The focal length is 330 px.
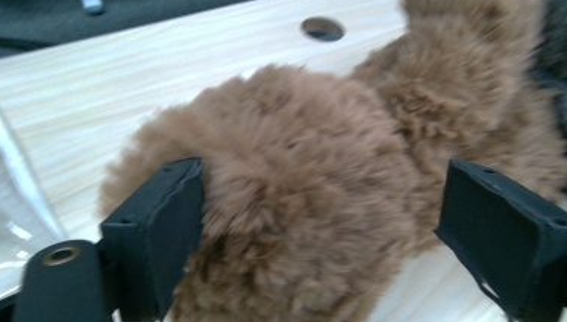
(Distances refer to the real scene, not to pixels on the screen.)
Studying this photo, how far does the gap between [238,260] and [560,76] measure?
0.629ft

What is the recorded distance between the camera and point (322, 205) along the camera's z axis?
9.9 cm

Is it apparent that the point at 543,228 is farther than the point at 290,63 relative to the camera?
No

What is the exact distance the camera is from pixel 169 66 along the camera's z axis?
0.313 meters

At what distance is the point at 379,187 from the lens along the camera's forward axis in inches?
4.09

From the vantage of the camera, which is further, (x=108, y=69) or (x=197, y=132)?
(x=108, y=69)

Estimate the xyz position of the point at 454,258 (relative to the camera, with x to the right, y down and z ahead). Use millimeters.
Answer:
(117, 67, 220)

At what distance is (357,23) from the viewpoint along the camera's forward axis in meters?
0.387

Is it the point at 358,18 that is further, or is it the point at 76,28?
the point at 76,28

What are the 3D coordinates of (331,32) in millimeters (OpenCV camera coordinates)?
(55, -148, 379)

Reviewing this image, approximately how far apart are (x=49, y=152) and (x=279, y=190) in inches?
8.85

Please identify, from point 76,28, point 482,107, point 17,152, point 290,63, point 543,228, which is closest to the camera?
point 543,228

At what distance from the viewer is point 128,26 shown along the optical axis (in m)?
1.398

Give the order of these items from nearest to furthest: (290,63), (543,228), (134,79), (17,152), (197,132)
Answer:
(543,228) → (197,132) → (17,152) → (134,79) → (290,63)

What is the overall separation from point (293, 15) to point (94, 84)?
224 mm

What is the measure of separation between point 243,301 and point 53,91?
0.899 ft

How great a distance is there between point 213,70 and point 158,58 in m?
0.054

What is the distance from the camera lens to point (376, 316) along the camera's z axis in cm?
19.4

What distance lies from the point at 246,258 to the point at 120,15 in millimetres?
1646

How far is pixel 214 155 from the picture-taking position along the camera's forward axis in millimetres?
97

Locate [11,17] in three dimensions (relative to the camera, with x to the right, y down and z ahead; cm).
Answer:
(-109.8, -57.9, 136.1)

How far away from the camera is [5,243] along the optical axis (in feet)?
0.665

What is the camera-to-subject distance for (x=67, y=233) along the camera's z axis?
210 mm
